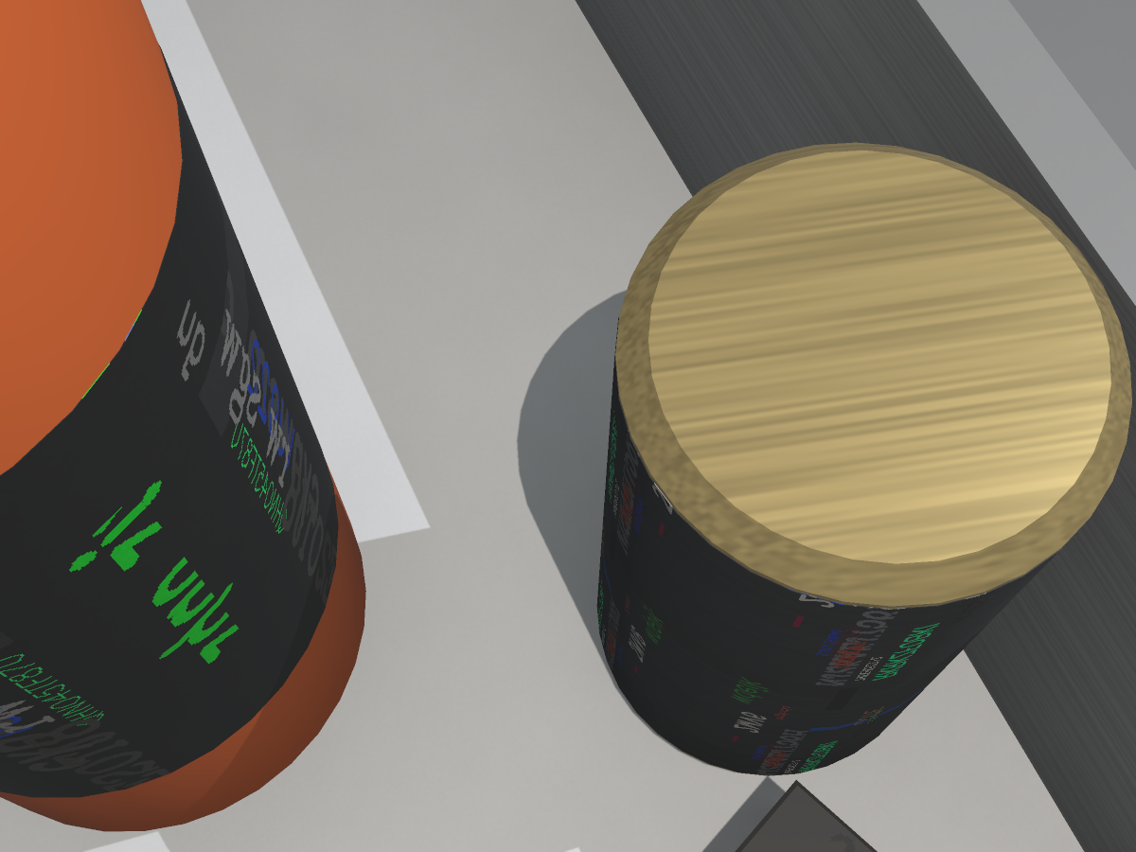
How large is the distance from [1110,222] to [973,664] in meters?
0.123

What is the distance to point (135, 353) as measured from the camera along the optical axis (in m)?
0.148

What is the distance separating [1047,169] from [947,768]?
5.26 inches

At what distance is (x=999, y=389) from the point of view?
18.0 centimetres

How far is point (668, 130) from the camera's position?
0.330m

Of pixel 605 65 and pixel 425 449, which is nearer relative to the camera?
pixel 425 449

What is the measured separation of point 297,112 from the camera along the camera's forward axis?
34.3cm

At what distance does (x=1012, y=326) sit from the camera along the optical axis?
183mm

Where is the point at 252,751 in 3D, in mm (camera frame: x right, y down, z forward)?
(-56, 58, 259)

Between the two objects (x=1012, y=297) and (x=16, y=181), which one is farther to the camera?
(x=1012, y=297)

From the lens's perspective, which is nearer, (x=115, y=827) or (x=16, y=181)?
(x=16, y=181)

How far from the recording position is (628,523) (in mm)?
206

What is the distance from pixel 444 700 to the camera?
28.7cm

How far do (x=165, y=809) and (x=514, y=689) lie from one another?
0.070 meters

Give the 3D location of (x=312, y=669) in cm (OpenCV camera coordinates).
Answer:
(-4.6, 4.4, 26.0)

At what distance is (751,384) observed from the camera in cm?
18.0

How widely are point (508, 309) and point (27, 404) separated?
192 mm
